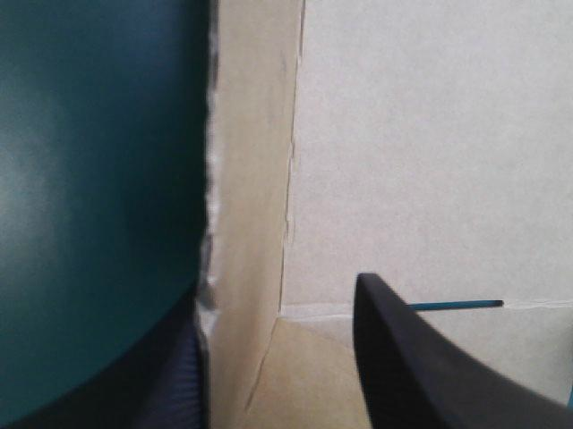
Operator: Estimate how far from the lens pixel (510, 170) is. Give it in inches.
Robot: Around 8.3 in.
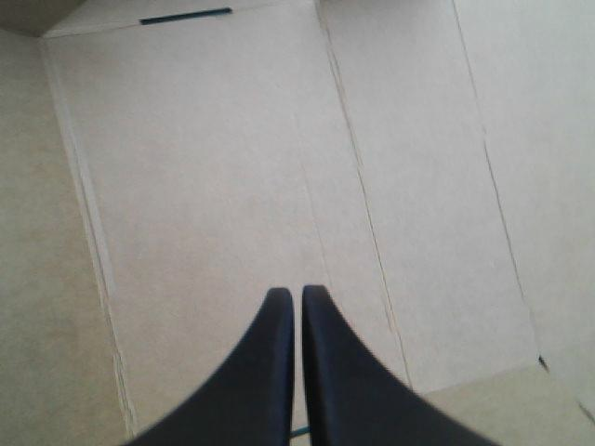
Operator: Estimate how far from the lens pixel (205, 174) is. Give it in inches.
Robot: Around 12.0 in.
